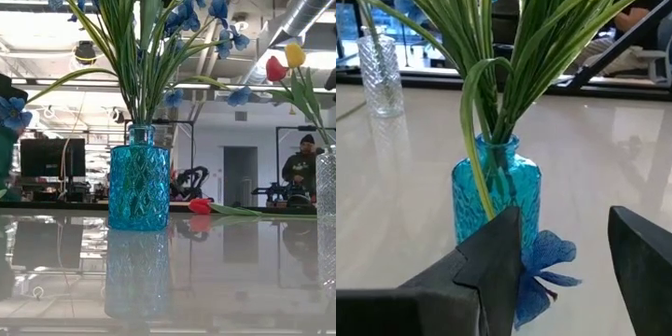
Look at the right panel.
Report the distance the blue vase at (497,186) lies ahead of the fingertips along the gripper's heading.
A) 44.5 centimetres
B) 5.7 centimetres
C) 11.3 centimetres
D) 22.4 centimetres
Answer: C) 11.3 centimetres
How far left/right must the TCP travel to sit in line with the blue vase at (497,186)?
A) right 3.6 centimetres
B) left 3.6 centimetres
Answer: B) left 3.6 centimetres
